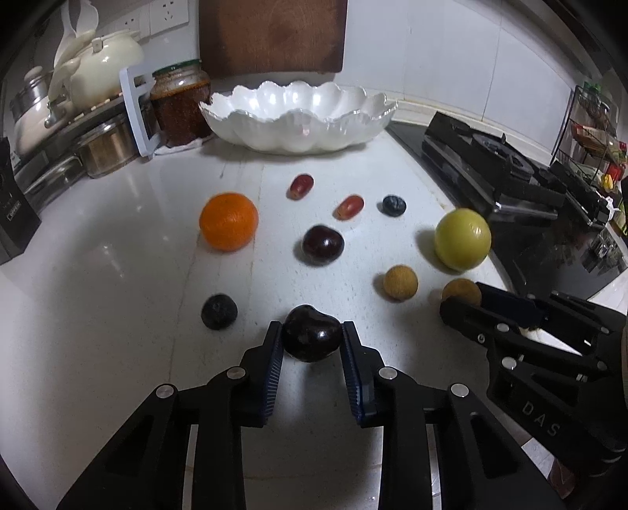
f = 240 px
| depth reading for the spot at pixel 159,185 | 9.7in |
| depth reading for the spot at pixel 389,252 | 7.1in |
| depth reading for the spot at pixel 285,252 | 7.0in |
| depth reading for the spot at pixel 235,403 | 2.5in |
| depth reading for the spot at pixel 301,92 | 14.9in |
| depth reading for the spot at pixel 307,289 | 6.2in |
